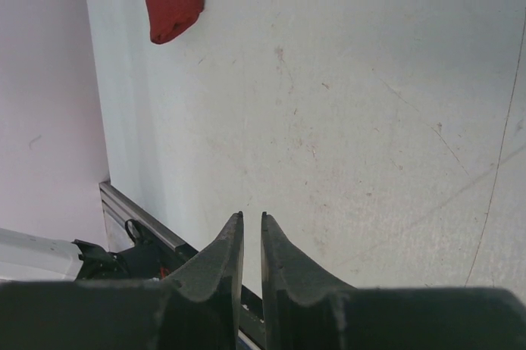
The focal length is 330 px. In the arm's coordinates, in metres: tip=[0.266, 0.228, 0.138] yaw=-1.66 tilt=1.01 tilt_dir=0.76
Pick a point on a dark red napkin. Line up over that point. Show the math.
Dark red napkin: at (173, 14)
Spot straight below the gripper: (391, 171)
Offset right in the picture ≈ -0.251 m
Offset up in the picture ≈ 0.130 m
Picture right, in the arm's axes = (cos(yaw), sin(yaw)) = (cos(-1.66), sin(-1.66)) = (-0.089, -0.996)
Picture up, in the arm's axes = (-sin(yaw), cos(yaw)) = (0.996, -0.089)
Move = offset right × picture right + offset up × picture up = -0.251 × (-0.089, -0.996) + 0.130 × (0.996, -0.089) = (0.152, 0.238) m
New position = tip + move = (0.266, 0.228) + (0.152, 0.238) = (0.418, 0.466) m
Length of the move = √(0.152² + 0.238²) = 0.282 m
Already lined up (within 0.02 m)? 0.282 ≥ 0.02, so no
